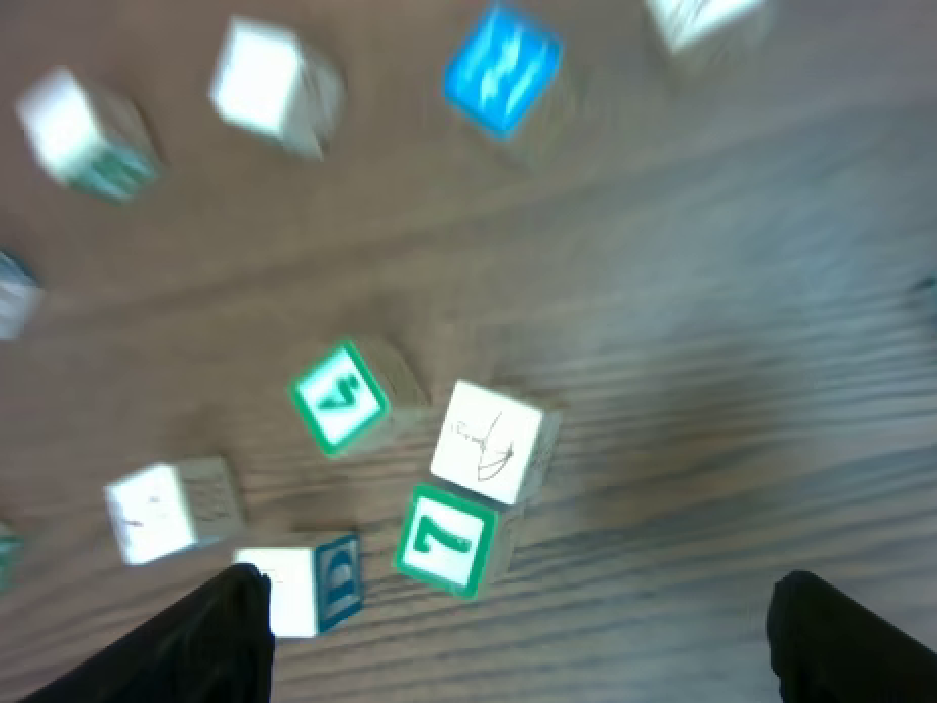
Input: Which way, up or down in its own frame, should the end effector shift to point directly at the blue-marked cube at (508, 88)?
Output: up
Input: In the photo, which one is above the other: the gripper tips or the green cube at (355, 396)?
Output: the green cube at (355, 396)
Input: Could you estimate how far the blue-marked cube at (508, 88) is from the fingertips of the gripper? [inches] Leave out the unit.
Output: 6.3
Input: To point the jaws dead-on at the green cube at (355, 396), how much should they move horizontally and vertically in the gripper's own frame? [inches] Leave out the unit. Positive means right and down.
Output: -2.4, 1.1
